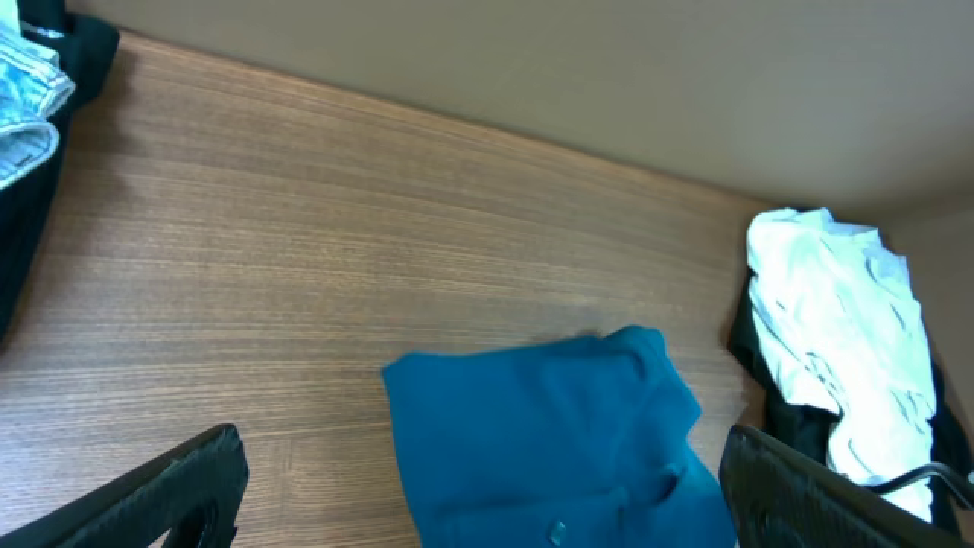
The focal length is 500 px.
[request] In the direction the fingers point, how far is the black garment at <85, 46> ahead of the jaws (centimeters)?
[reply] Approx. 27.0 centimeters.
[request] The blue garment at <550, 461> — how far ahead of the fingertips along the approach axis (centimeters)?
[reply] Approx. 20.2 centimeters.
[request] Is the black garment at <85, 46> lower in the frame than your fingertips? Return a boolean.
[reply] False.
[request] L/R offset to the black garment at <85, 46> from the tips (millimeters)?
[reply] 255 millimeters left.
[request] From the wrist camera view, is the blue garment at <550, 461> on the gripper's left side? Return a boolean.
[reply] False
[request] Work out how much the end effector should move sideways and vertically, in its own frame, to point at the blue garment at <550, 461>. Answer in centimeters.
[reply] 4.7 centimeters right / 21.9 centimeters down.
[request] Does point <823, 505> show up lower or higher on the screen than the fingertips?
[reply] Lower.
